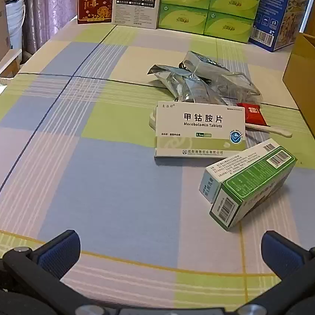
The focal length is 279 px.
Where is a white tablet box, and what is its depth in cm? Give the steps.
Pixel: (201, 130)
Edges: (154, 129), (245, 131)
Apparent size = √((245 − 154)² + (131 − 129)²) = 91 px
True size ≈ 12.2 cm
Distance from the camera = focal length × true size / apparent size = 279 × 12.2 / 91 = 37.4 cm
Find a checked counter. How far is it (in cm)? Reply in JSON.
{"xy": [102, 167], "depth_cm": 34.3}
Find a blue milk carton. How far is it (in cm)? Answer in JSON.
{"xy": [284, 3], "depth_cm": 60.9}
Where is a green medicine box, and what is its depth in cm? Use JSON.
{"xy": [253, 185], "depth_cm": 27.5}
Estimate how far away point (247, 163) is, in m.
0.301
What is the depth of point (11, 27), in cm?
123.4
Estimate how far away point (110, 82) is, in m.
0.491
